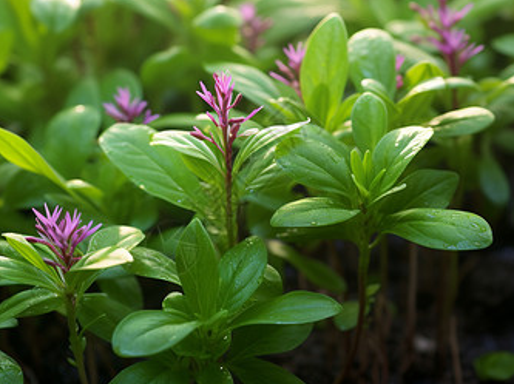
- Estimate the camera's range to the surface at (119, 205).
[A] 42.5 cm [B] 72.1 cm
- [A] 42.5 cm
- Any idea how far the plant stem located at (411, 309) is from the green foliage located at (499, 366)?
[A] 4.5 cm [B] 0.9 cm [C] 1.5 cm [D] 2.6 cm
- [A] 4.5 cm
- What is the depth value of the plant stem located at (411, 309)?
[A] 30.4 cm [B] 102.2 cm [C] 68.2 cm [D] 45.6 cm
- [D] 45.6 cm
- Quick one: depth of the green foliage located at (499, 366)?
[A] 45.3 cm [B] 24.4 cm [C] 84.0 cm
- [A] 45.3 cm
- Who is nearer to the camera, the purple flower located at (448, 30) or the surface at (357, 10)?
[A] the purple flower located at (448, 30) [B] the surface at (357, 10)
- [A] the purple flower located at (448, 30)
